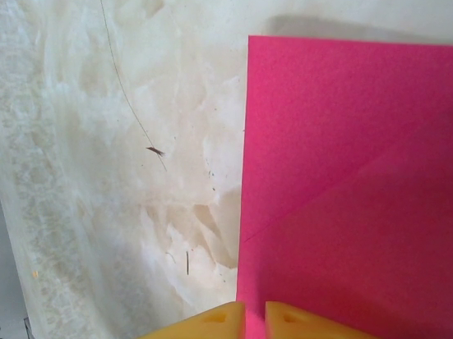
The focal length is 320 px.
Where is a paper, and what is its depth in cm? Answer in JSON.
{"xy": [378, 199], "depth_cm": 6.3}
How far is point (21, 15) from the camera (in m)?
0.20
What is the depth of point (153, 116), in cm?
11.7
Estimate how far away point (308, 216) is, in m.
0.07
